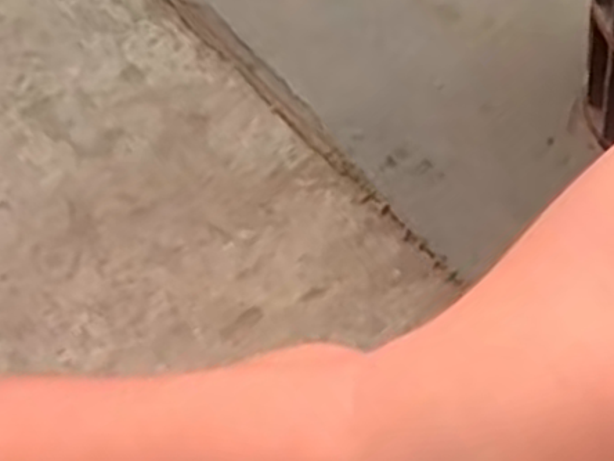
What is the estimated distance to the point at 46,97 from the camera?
50.02 inches

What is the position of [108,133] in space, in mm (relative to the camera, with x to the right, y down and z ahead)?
(-231, -115, 1231)

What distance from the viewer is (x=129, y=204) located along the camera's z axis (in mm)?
1159

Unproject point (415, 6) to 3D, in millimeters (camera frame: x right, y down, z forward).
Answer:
(140, -286, 1269)

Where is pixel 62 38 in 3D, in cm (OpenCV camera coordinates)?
(-30.4, -24.4, 132.9)

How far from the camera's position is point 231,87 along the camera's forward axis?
48.36 inches

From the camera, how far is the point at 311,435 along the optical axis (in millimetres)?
189

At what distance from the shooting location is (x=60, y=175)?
1221 millimetres

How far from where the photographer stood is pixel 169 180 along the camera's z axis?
1182mm

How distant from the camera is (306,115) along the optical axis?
115.1cm

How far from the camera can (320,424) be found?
7.43 inches

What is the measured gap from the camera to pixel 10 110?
1.258 m
